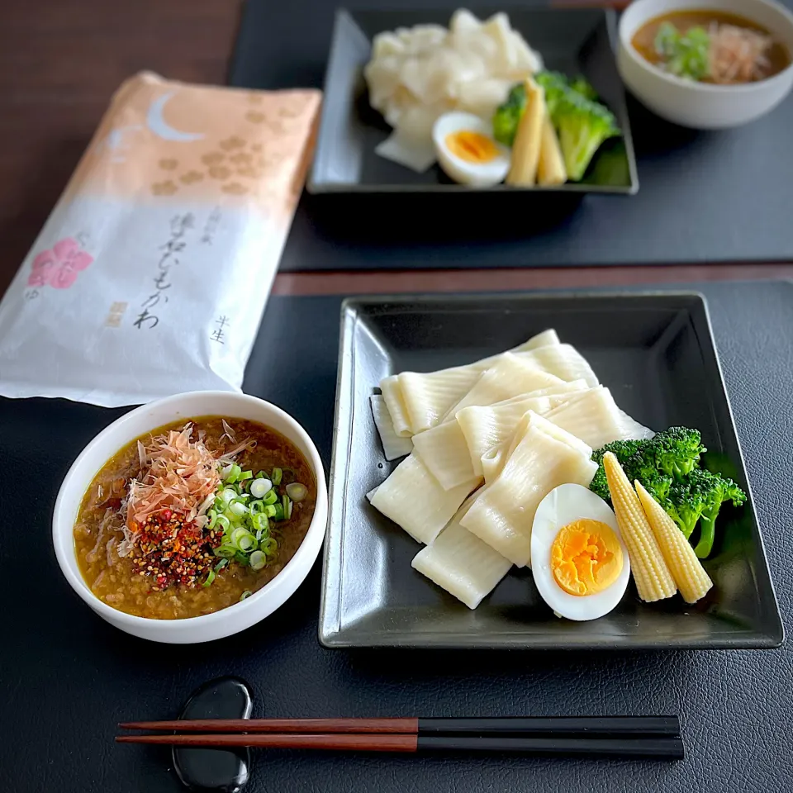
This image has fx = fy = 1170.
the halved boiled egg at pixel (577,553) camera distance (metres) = 0.491
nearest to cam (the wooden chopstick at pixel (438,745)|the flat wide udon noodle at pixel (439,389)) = wooden chopstick
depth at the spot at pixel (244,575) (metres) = 0.494
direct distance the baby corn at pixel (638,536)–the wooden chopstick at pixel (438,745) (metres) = 0.118
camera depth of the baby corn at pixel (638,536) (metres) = 0.488
